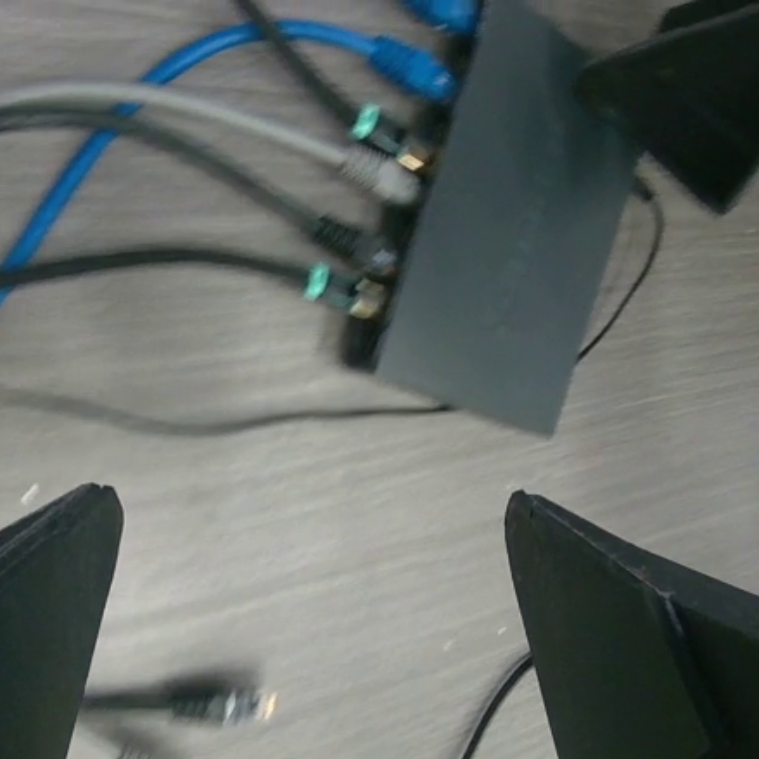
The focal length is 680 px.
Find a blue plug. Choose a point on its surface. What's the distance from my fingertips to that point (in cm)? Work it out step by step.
Where the fingertips would meet: at (311, 502), depth ~ 14.9 cm
Blue plug: at (400, 61), depth ~ 25.4 cm
Forward = object depth - fingertip depth = 25.4 - 14.9 = 10.5 cm
Right of the fingertips ~ 3.1 cm
Down from the fingertips ~ -15.3 cm
Total distance = sqrt(forward**2 + right**2 + down**2) = sqrt(10.5**2 + 3.1**2 + (-15.3)**2) = 18.8 cm
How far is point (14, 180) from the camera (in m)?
0.22
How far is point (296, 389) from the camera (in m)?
0.28
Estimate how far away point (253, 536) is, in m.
0.28
